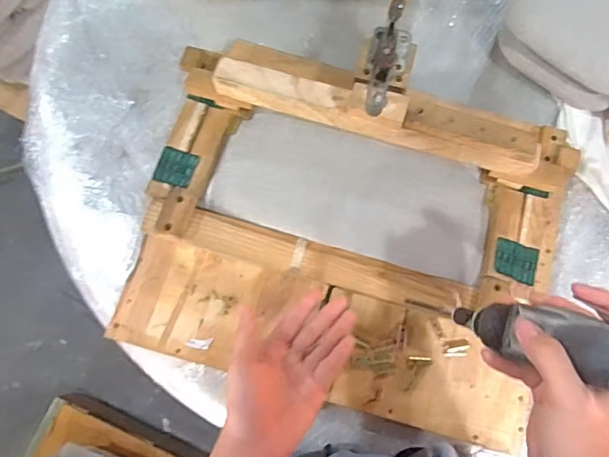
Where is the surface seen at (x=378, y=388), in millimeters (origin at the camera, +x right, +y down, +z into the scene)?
(95, 200, 623)

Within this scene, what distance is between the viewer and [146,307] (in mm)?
668

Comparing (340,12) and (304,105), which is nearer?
(304,105)

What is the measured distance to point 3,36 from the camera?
1.369m

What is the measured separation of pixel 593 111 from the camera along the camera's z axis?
2.207 feet

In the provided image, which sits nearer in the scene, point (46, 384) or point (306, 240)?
point (306, 240)

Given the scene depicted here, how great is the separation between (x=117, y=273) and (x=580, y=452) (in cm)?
58.7

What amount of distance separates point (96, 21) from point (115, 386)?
112.5cm

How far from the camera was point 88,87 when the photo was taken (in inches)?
29.16

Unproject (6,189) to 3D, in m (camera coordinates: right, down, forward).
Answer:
(-0.883, -0.122, 1.554)

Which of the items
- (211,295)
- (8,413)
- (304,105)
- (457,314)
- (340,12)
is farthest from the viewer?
(8,413)

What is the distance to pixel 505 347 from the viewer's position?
391 millimetres

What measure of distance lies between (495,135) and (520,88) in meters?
0.227

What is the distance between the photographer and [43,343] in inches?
58.68

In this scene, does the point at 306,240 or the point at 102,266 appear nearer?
the point at 306,240

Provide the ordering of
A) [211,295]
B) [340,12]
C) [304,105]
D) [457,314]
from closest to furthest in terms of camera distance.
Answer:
[457,314] → [304,105] → [211,295] → [340,12]

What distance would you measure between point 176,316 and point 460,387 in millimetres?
373

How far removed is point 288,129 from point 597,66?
1.331ft

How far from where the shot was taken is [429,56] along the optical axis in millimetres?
728

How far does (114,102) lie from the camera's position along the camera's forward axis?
29.03 inches

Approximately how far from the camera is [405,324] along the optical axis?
63.8cm

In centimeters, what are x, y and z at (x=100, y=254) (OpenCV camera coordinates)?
(-27.7, 3.4, 70.8)

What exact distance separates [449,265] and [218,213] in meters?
0.299
